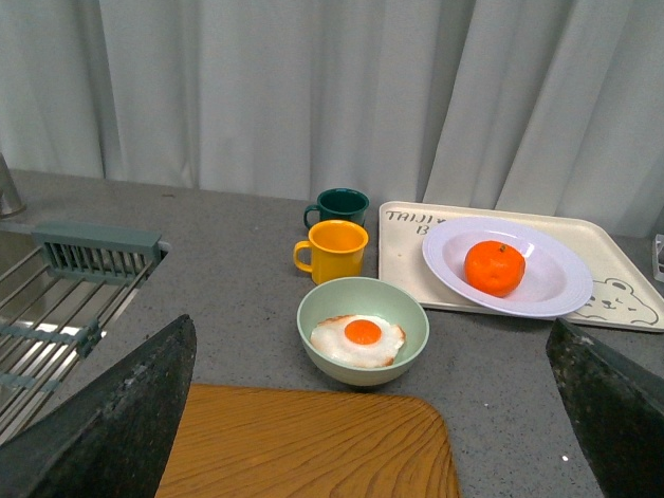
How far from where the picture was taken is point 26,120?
746 millimetres

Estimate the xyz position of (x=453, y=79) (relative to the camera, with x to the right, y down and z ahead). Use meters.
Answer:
(0.182, -0.254, 0.635)

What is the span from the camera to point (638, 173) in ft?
2.177

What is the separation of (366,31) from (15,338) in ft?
2.063

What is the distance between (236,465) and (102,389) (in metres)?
0.307

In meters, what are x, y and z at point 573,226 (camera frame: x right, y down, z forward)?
(0.415, -0.038, 0.723)

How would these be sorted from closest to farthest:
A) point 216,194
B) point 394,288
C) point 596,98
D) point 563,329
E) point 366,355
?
point 563,329 < point 366,355 < point 394,288 < point 596,98 < point 216,194

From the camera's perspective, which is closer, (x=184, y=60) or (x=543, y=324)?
(x=543, y=324)

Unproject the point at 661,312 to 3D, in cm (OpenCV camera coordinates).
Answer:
(43.2, 8.3, 55.0)

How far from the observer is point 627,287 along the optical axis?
59.4 cm

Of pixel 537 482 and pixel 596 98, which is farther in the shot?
pixel 596 98

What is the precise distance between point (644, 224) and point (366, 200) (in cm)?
48.5

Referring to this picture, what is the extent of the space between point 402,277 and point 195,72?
45.7cm

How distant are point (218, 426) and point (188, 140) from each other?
0.537m

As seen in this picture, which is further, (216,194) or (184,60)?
(216,194)

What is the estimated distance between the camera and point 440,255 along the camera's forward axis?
0.586 metres

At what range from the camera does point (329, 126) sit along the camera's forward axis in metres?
0.692

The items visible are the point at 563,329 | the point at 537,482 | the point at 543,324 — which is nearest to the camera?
the point at 563,329

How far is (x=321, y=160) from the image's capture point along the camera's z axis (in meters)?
0.729

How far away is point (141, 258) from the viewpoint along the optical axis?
634 millimetres

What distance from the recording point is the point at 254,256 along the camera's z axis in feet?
2.003

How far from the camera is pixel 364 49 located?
2.024 ft

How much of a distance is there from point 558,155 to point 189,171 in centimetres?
62.9
